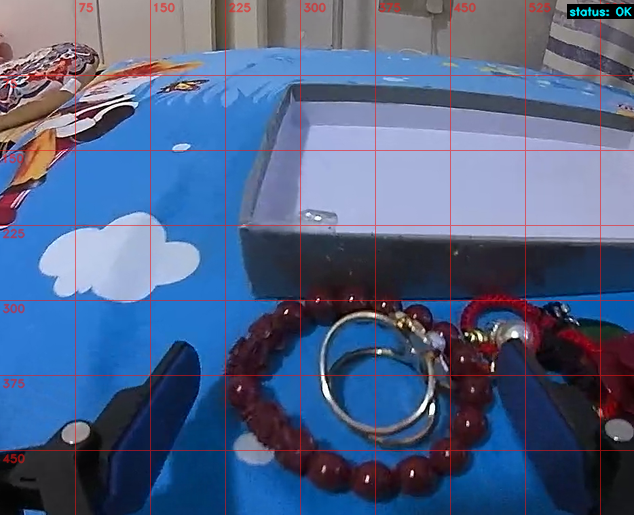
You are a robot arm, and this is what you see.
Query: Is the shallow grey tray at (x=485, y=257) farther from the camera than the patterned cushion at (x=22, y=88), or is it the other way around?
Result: It would be the patterned cushion.
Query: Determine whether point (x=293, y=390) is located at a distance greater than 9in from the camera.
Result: No.
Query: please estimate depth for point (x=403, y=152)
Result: Maybe 9.9in.
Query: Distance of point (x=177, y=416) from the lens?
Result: Maybe 4.0in.
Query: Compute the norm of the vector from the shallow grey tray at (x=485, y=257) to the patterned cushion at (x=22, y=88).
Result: My estimate is 30.4in.
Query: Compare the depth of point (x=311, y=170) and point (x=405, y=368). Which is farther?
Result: That would be point (x=311, y=170).
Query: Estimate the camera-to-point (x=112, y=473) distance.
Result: 2.6in from the camera.
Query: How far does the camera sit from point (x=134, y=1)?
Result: About 32.1in.
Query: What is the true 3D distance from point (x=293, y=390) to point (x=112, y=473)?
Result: They're about 2.8in apart.
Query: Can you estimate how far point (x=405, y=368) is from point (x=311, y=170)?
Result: roughly 5.3in
